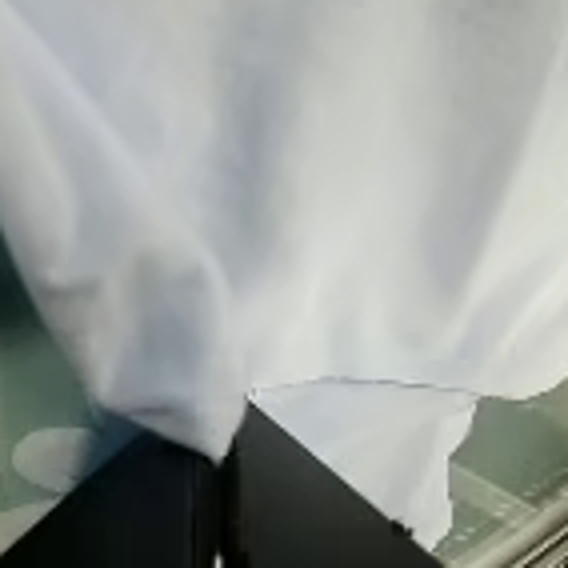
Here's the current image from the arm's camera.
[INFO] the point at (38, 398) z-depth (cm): 17
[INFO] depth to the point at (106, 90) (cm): 14
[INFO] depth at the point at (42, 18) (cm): 12
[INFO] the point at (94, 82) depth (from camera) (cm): 14
